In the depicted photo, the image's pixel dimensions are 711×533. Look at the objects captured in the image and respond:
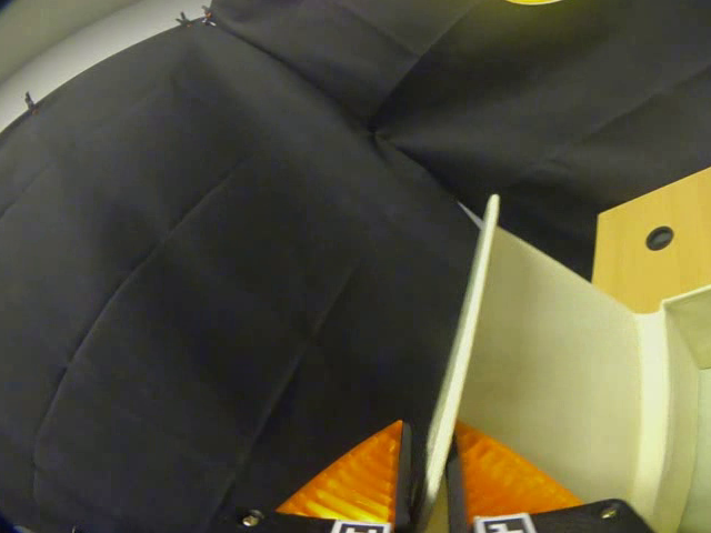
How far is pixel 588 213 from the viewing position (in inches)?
28.41

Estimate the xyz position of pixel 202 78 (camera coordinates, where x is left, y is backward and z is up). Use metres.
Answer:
(0.381, -0.692, 0.498)

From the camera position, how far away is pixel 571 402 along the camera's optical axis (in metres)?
0.179

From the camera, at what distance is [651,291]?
429 millimetres

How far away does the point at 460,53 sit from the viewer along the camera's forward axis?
0.594 meters

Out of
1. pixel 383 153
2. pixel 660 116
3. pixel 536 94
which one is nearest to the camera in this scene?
pixel 660 116

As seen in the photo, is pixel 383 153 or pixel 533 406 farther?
pixel 383 153

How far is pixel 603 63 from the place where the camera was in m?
0.441

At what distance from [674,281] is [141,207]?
0.891m

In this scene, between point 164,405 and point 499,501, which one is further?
point 164,405

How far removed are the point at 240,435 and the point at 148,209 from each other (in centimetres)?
46.7

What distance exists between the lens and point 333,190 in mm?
750

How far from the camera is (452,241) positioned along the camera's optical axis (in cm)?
84.7

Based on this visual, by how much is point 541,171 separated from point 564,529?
32.48 inches

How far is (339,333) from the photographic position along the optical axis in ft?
2.174

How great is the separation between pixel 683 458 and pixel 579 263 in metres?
0.780

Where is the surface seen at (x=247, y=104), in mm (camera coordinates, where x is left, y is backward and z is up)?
(258, -720, 410)

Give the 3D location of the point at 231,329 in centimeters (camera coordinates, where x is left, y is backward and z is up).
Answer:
(21.2, -58.2, -11.7)

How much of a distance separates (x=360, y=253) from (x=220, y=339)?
1.091 ft

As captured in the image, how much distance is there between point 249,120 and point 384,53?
0.337 m

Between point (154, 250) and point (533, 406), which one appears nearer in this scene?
point (533, 406)

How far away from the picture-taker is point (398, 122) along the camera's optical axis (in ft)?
2.689

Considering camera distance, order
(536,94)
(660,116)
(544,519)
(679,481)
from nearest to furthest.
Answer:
1. (544,519)
2. (679,481)
3. (660,116)
4. (536,94)
